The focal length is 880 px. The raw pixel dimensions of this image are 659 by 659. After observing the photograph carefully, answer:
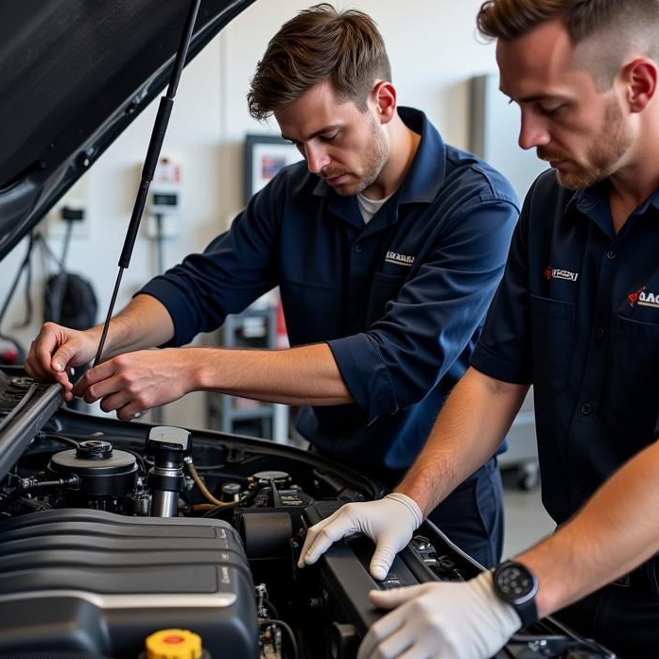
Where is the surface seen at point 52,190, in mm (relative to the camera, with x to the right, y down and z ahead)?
(-538, -271, 1743)

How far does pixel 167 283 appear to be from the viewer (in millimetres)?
2006

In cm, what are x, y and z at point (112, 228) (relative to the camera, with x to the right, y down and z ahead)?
(-111, -52, 458)

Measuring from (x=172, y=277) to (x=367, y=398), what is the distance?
66 cm

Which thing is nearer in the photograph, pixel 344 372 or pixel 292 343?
pixel 344 372

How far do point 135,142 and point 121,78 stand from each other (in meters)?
3.13

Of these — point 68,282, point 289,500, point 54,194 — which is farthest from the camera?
point 68,282

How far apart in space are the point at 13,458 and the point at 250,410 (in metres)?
3.48

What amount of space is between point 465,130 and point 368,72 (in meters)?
3.62

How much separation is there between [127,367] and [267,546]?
41cm

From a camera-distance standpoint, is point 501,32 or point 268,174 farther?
point 268,174

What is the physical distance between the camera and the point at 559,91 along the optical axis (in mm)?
1149

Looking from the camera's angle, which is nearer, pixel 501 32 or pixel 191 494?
pixel 501 32

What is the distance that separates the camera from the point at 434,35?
5046 mm

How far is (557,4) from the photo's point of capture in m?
1.13

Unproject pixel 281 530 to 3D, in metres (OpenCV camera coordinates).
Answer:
(-0.07, 0.30, 1.34)

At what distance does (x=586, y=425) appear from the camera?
1307mm

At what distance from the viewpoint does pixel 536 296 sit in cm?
144

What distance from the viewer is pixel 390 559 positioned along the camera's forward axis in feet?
3.77

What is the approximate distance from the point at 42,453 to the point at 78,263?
3.00m

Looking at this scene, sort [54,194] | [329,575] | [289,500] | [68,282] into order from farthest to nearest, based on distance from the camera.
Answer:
[68,282]
[54,194]
[289,500]
[329,575]

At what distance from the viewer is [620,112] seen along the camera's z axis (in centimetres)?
117

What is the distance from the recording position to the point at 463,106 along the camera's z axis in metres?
5.19
